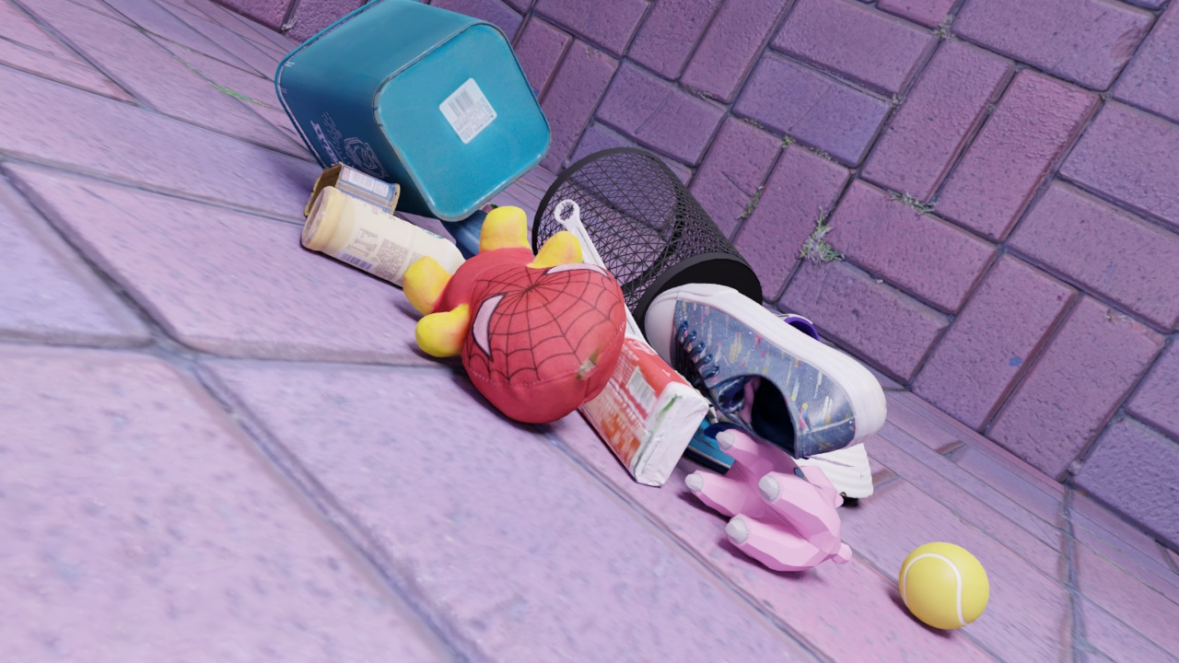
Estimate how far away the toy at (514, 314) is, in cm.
64.1
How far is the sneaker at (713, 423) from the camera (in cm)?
82.6
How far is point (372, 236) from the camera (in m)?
0.724
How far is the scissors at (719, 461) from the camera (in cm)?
69.6
